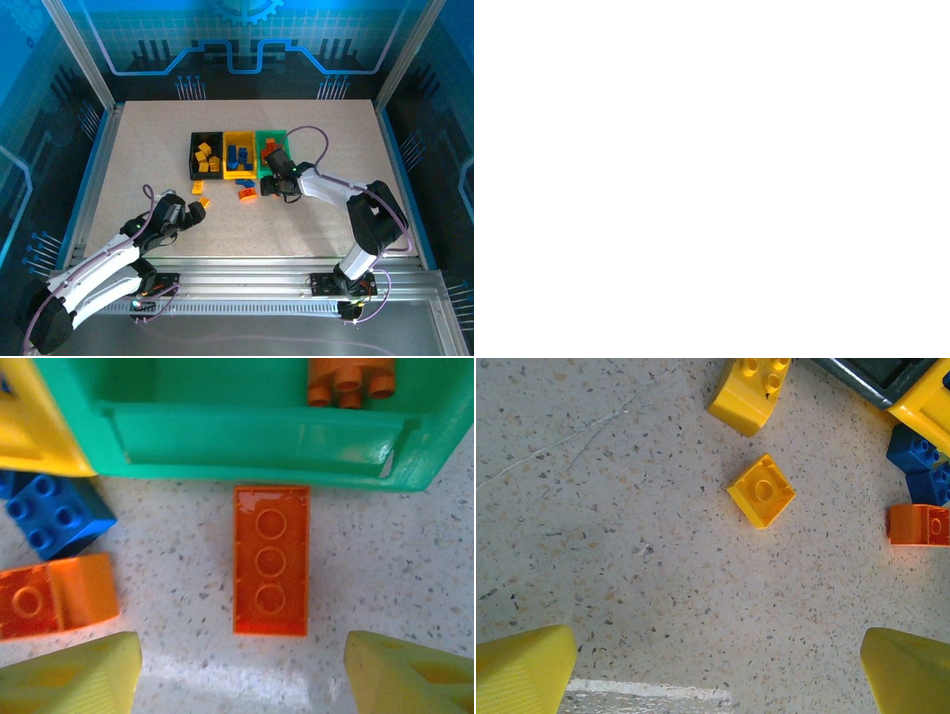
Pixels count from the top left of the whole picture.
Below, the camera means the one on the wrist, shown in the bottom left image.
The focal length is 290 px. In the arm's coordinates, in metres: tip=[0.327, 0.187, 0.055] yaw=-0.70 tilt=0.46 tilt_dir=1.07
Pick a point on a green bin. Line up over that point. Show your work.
Green bin: pixel (252, 439)
Going straight down, the gripper lands at: (248, 617)
Offset right in the picture ≈ 0.003 m
Offset up in the picture ≈ 0.066 m
Picture right, in the arm's axes = (cos(yaw), sin(yaw)) = (cos(-0.70), sin(-0.70)) = (0.765, -0.644)
Picture up, in the arm's axes = (-sin(yaw), cos(yaw)) = (0.644, 0.765)
Move = offset right × picture right + offset up × picture up = 0.003 × (0.765, -0.644) + 0.066 × (0.644, 0.765) = (0.045, 0.049) m
New position = tip + move = (0.327, 0.187) + (0.045, 0.049) = (0.372, 0.236) m
Length of the move = √(0.045² + 0.049²) = 0.067 m
Already lined up (within 0.02 m)? 0.067 ≥ 0.02, so no
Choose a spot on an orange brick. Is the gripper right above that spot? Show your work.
Orange brick: pixel (351, 380)
Going straight down, the gripper lands at: (248, 617)
Offset right in the picture ≈ 0.037 m
Offset up in the picture ≈ 0.087 m
Picture right, in the arm's axes = (cos(yaw), sin(yaw)) = (cos(-0.70), sin(-0.70)) = (0.765, -0.644)
Picture up, in the arm's axes = (-sin(yaw), cos(yaw)) = (0.644, 0.765)
Move = offset right × picture right + offset up × picture up = 0.037 × (0.765, -0.644) + 0.087 × (0.644, 0.765) = (0.084, 0.043) m
New position = tip + move = (0.327, 0.187) + (0.084, 0.043) = (0.411, 0.230) m
Length of the move = √(0.084² + 0.043²) = 0.094 m
Lined up (within 0.02 m)? 0.094 ≥ 0.02, so no
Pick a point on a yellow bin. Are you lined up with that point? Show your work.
Yellow bin: pixel (29, 425)
Going straight down, the gripper lands at: (248, 617)
Offset right in the picture ≈ -0.070 m
Offset up in the picture ≈ 0.072 m
Picture right, in the arm's axes = (cos(yaw), sin(yaw)) = (cos(-0.70), sin(-0.70)) = (0.765, -0.644)
Picture up, in the arm's axes = (-sin(yaw), cos(yaw)) = (0.644, 0.765)
Move = offset right × picture right + offset up × picture up = -0.070 × (0.765, -0.644) + 0.072 × (0.644, 0.765) = (-0.007, 0.100) m
New position = tip + move = (0.327, 0.187) + (-0.007, 0.100) = (0.320, 0.287) m
Length of the move = √((-0.007)² + 0.100²) = 0.100 m
Lined up (within 0.02 m)? 0.100 ≥ 0.02, so no
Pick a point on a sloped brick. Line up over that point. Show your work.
Sloped brick: pixel (55, 595)
Going straight down, the gripper lands at: (248, 617)
Offset right in the picture ≈ -0.082 m
Offset up in the picture ≈ 0.011 m
Picture right, in the arm's axes = (cos(yaw), sin(yaw)) = (cos(-0.70), sin(-0.70)) = (0.765, -0.644)
Picture up, in the arm's axes = (-sin(yaw), cos(yaw)) = (0.644, 0.765)
Move = offset right × picture right + offset up × picture up = -0.082 × (0.765, -0.644) + 0.011 × (0.644, 0.765) = (-0.056, 0.061) m
New position = tip + move = (0.327, 0.187) + (-0.056, 0.061) = (0.271, 0.248) m
Length of the move = √((-0.056)² + 0.061²) = 0.083 m
Already lined up (within 0.02 m)? 0.083 ≥ 0.02, so no
